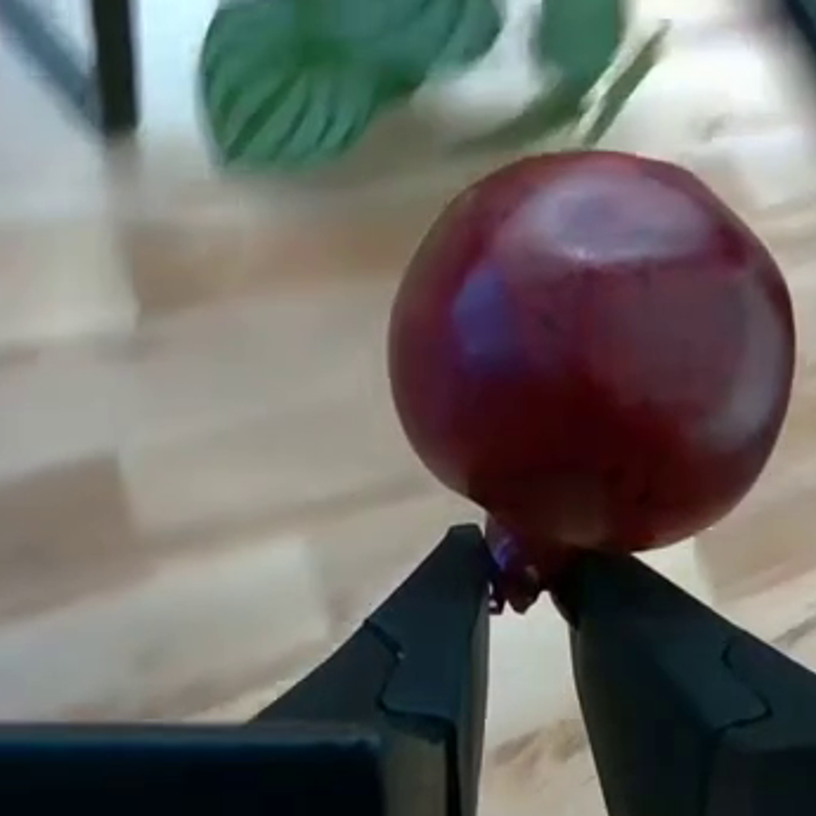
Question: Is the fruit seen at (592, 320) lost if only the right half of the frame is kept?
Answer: No.

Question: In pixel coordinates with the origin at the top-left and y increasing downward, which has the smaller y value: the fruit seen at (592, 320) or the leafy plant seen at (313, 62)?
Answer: The leafy plant.

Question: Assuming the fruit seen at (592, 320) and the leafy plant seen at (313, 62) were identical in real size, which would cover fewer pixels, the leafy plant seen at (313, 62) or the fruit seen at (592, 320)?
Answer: The leafy plant.

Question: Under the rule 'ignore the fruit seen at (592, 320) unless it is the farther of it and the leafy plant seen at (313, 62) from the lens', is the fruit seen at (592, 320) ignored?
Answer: Yes.

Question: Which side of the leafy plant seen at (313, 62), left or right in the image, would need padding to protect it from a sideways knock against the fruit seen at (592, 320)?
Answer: Right.

